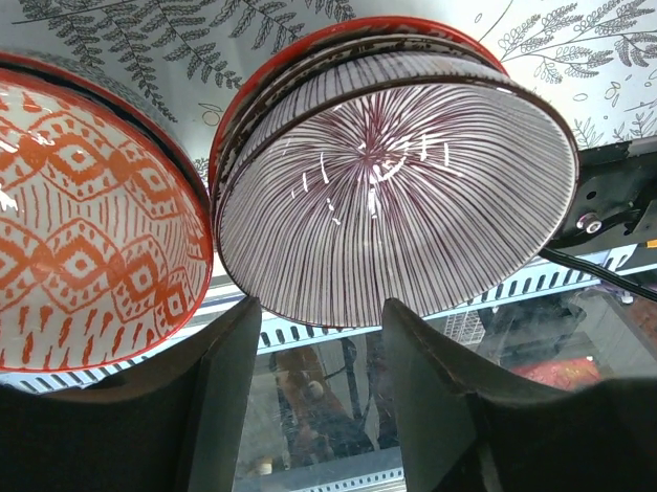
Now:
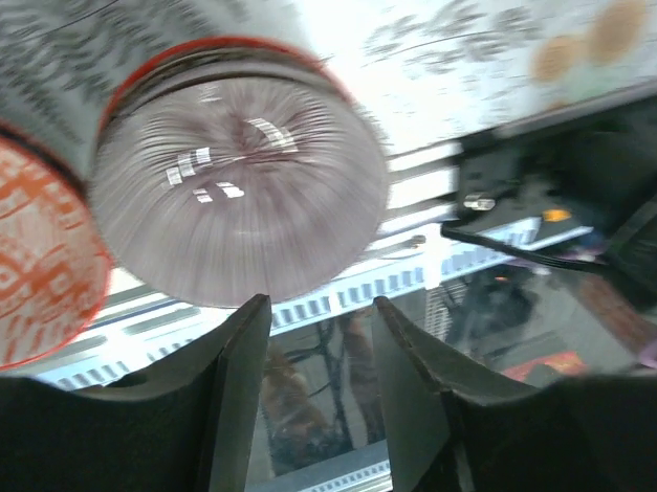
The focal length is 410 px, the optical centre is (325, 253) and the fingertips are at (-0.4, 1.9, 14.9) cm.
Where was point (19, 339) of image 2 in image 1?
[97, 337]
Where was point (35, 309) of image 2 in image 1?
[115, 304]
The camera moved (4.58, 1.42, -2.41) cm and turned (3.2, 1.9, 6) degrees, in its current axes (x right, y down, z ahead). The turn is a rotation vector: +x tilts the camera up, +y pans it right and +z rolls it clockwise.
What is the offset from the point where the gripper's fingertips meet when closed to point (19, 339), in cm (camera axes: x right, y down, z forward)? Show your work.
Match in image 1: (97, 337)
Lens distortion: small
Without the rotation = (97, 337) rotated by (-3.2, -1.9, -6) degrees = (87, 388)
Shift in x = 87 − 19 = 68 px
Pixels from centre = 87 − 325 = -238 px
Depth = (focal length × move right − pixels from centre × move ahead) ÷ shift = (410 × 4.58 − (-238) × (-2.41)) ÷ 68 = (1877.8 − 573.58) ÷ 68 = 1304.22 ÷ 68 = 19.2 cm
Right of the camera = (x − centre x) × depth ÷ focal length = (19 − 325) × 19.2 ÷ 410 = -14.3 cm
Down from the camera = (y − centre y) × depth ÷ focal length = (339 − 253) × 19.2 ÷ 410 = 4.0 cm
From the fingertips = (right, down, depth) − fingertips = (-14.3, 4.0, 19.2) − (-0.4, 1.9, 14.9) = (-13.9, 2.1, 4.3) cm
Between the fingers? no
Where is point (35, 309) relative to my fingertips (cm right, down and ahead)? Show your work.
Match in image 1: (115, 304)
Lens distortion: small
Without the rotation = (115, 304) rotated by (-3.2, -1.9, -6) degrees = (103, 352)
Shift in x = 103 − 35 = 68 px
Pixels from centre = 103 − 325 = -222 px
Depth = (focal length × move right − pixels from centre × move ahead) ÷ shift = (410 × 4.58 − (-222) × (-2.41)) ÷ 68 = (1877.8 − 535.02) ÷ 68 = 1342.78 ÷ 68 = 19.7 cm
Right of the camera ≈ -14.1 cm
Down from the camera ≈ 2.7 cm
From the fingertips = (right, down, depth) − fingertips = (-14.1, 2.7, 19.7) − (-0.4, 1.9, 14.9) = (-13.7, 0.8, 4.8) cm
Between the fingers? no
